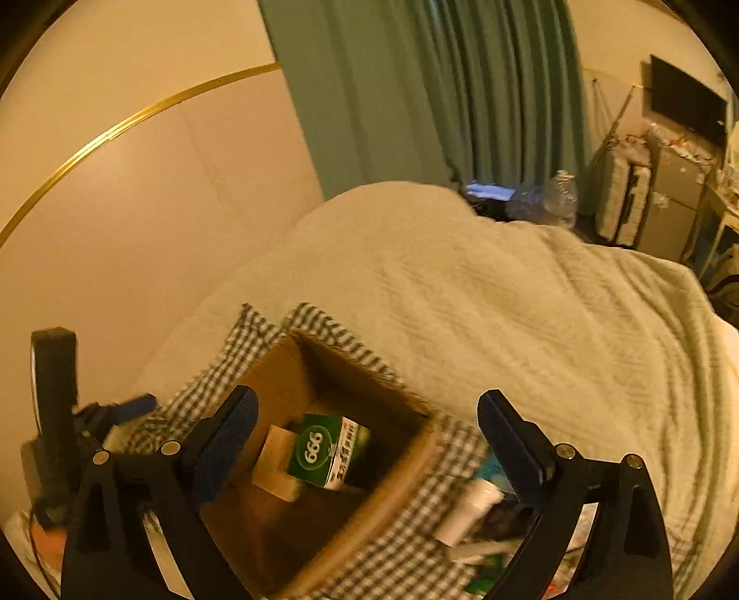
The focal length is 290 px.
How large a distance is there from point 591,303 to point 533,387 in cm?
24.6

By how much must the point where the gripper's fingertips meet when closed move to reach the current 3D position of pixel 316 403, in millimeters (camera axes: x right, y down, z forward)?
(-78, 102, 273)

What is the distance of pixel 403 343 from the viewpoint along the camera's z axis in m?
0.454

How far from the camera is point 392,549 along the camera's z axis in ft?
0.870

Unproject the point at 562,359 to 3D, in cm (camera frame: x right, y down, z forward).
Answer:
(32.5, 8.3, 39.0)

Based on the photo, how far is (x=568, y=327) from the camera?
16.65 inches

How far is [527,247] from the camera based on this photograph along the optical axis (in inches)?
21.93

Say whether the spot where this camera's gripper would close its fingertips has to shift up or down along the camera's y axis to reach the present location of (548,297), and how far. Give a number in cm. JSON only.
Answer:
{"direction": "up", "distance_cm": 6.0}

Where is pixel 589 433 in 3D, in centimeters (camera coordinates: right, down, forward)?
(34.1, 19.0, 30.7)

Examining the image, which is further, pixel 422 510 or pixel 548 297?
pixel 548 297

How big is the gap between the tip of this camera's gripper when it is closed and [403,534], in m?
0.298

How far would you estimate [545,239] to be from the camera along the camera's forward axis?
0.566 meters

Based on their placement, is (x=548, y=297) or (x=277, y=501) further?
(x=548, y=297)

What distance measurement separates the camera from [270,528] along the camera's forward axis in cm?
29.1

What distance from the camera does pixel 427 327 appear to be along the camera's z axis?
0.465 metres

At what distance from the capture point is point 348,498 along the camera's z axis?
1.040 feet

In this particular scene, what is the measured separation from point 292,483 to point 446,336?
322mm

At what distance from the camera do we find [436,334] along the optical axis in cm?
45.5

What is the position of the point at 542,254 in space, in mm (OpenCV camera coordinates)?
(386, -124, 536)

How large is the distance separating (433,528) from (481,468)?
0.337 feet

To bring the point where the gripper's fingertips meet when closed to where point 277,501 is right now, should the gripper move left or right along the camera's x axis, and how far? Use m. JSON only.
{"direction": "left", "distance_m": 0.129}

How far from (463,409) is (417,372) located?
9.1cm

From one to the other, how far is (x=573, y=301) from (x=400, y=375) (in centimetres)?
37.5

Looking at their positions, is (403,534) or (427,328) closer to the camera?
(403,534)

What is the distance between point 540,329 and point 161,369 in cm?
73.4
